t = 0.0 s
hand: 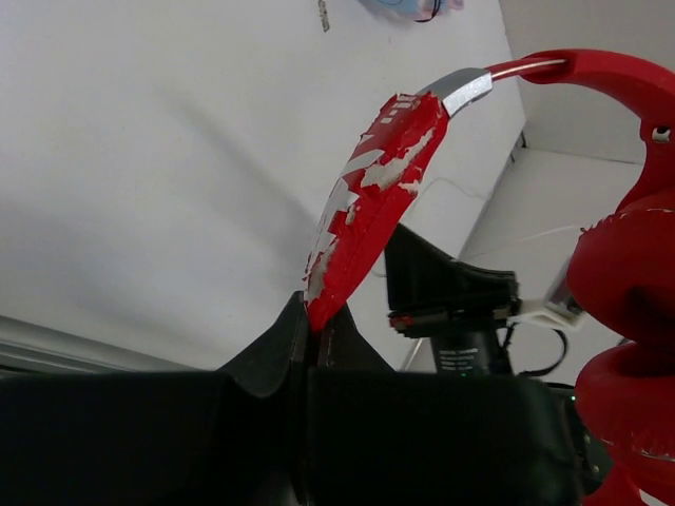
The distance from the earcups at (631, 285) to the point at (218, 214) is 13.7in.
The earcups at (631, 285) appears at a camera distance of 5.5in.
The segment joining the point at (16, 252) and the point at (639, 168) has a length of 39.6in.
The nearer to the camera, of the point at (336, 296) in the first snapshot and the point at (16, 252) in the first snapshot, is the point at (336, 296) in the first snapshot.
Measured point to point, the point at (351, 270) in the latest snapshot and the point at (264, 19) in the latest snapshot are 14.1in apart.
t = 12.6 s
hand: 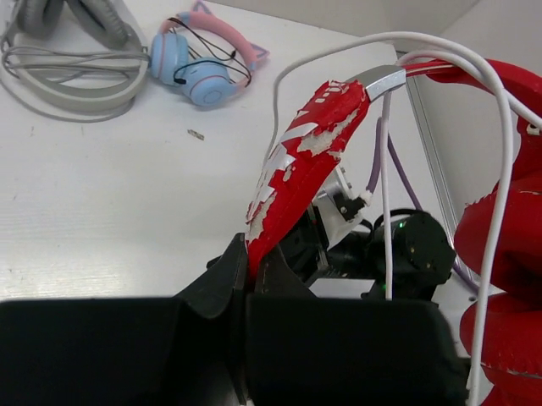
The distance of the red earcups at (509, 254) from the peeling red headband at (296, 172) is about 4.5in.
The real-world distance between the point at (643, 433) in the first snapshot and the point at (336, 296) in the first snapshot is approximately 4.6in.
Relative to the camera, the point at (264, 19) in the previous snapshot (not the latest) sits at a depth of 14.9in.
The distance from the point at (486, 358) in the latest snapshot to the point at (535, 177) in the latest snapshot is 3.3in.
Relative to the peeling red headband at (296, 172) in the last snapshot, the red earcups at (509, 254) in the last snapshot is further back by 1.8in.
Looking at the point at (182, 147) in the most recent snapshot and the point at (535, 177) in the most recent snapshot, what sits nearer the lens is the point at (535, 177) in the most recent snapshot.
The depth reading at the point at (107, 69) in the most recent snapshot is 21.1in.
